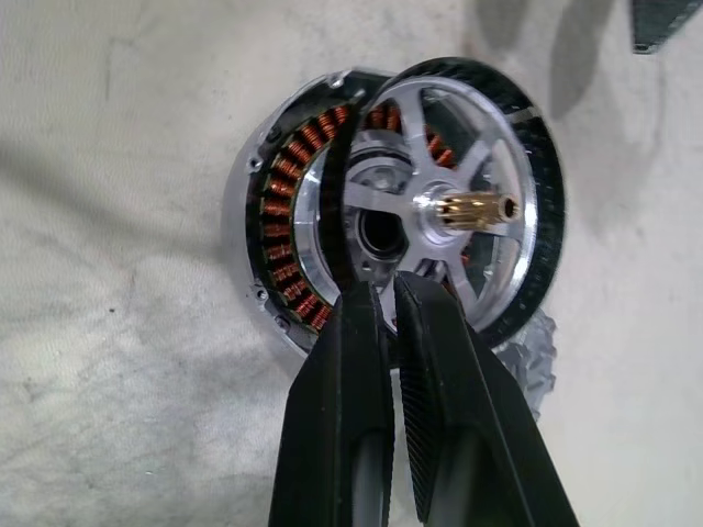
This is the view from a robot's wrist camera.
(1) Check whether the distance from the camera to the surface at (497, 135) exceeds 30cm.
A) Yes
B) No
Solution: B
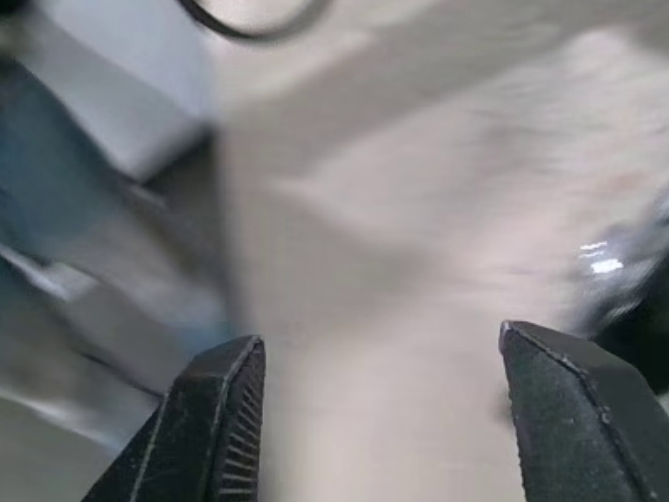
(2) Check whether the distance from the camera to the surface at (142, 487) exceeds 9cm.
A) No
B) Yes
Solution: A
